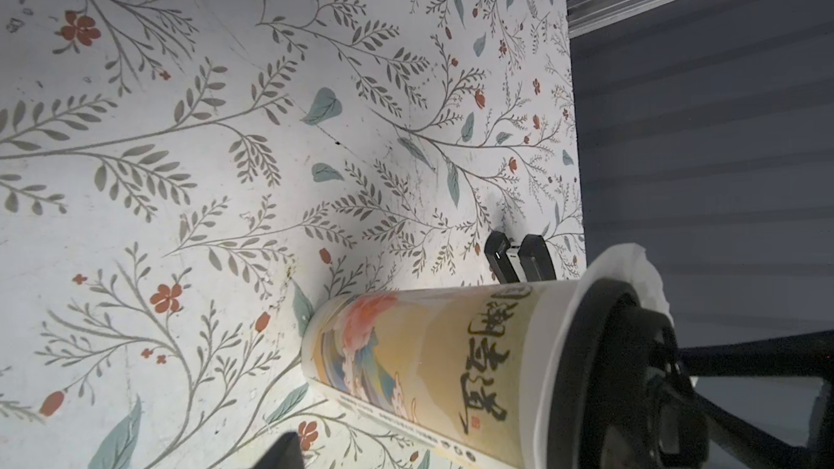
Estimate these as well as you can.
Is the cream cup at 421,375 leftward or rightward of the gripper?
left

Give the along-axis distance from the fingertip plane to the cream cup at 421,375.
roughly 6 centimetres

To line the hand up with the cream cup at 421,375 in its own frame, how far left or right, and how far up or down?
1 centimetre left, then 5 centimetres down

